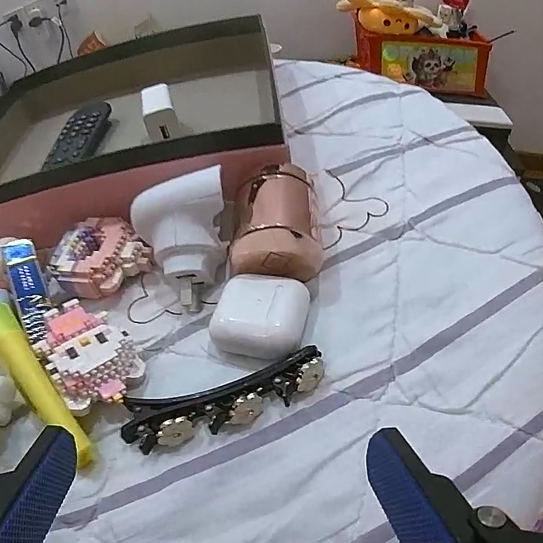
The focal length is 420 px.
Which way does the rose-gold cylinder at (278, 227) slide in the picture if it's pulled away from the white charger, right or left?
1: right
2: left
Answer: 1
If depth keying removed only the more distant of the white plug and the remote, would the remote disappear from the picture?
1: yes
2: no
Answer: 1
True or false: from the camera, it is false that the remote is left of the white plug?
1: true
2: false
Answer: 2
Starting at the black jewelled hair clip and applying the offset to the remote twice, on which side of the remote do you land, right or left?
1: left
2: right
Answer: 1
